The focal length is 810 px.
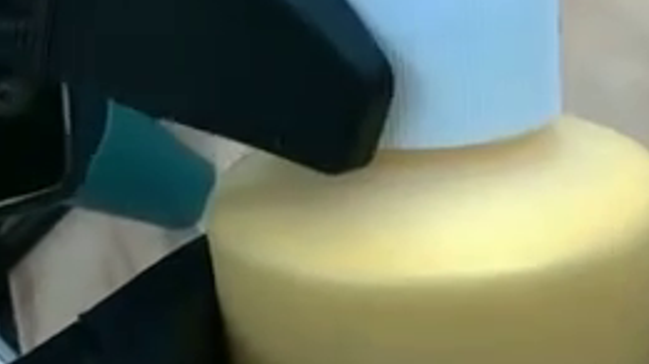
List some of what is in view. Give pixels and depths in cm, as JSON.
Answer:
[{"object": "cap", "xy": [435, 26], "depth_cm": 7.3}]

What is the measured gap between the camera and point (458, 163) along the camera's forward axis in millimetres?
77

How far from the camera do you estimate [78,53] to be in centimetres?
8.2

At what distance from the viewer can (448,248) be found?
70 millimetres

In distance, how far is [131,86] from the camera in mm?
80

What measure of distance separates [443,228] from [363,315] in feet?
0.034

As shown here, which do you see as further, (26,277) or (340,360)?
(26,277)

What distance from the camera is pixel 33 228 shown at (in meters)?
0.682

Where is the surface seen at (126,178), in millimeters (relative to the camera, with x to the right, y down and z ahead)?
(-121, -3, 509)

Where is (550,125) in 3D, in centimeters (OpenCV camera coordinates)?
(2.4, -0.6, 8.3)

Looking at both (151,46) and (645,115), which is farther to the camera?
(645,115)

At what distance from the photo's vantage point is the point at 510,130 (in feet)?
0.253

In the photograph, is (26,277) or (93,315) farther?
(26,277)

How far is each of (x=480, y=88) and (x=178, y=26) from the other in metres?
0.028

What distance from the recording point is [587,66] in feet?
1.400

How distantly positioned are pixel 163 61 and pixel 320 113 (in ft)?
0.054

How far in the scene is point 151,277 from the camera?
8.6cm
